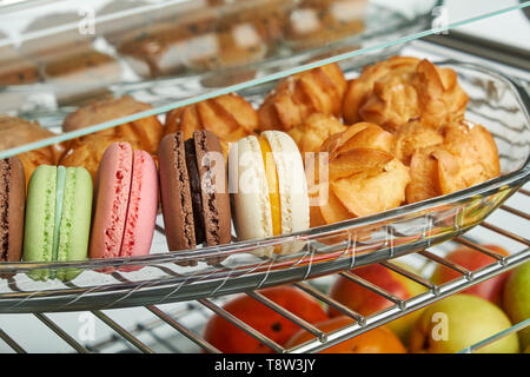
[request] Is the macaron at column 267, row 189 more than 66 cm from where the picture was taken?
[reply] no
[request] Distance of the pink macaron at column 124, row 203 from camera < 20 cm?
[reply] no
[request] depth from camera for the chocolate macaron at column 194, row 191
[centimeters]
[reply] about 41.0 cm
